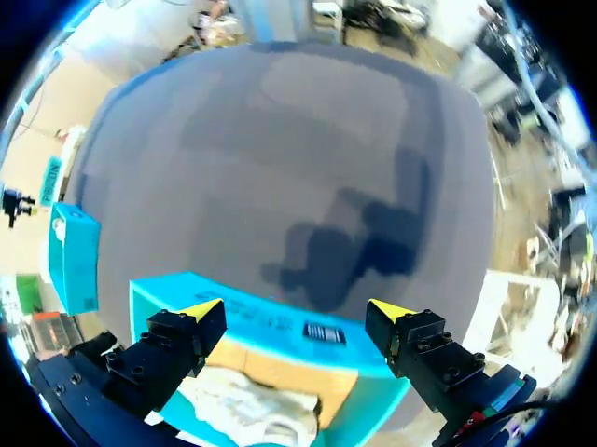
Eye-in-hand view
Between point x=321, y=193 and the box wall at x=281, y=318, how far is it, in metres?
0.200 metres

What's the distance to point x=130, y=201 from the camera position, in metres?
0.361 metres

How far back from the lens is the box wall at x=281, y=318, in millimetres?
253 millimetres

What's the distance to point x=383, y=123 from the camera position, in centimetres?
31.2 centimetres

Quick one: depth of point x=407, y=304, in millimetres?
280 millimetres

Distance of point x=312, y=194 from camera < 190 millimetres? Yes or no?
No

